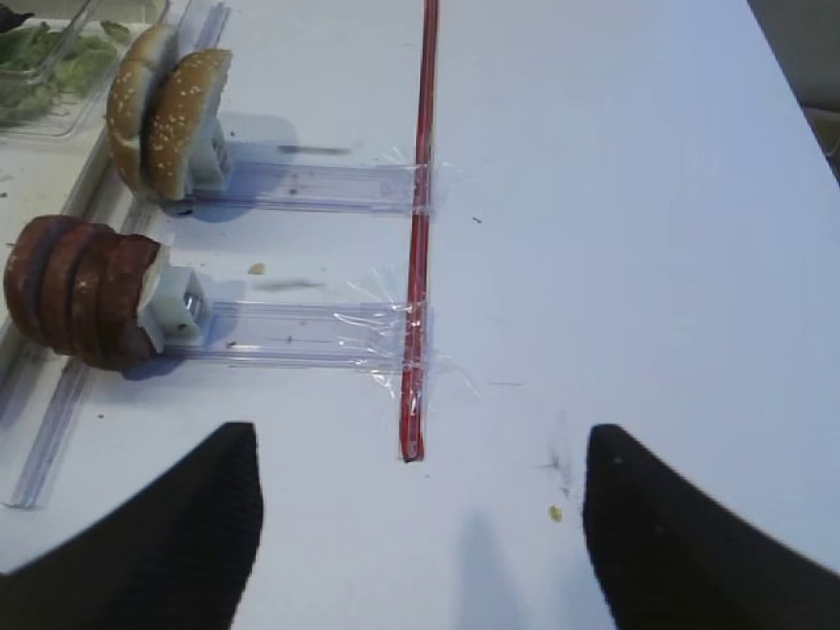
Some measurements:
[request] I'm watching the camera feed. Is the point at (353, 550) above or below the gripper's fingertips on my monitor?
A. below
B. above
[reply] A.
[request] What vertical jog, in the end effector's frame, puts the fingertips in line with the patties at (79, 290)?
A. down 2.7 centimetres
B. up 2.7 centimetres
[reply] A.
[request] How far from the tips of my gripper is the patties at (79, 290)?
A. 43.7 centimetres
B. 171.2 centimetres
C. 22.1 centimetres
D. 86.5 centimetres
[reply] C.
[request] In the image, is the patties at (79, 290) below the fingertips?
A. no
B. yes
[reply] A.
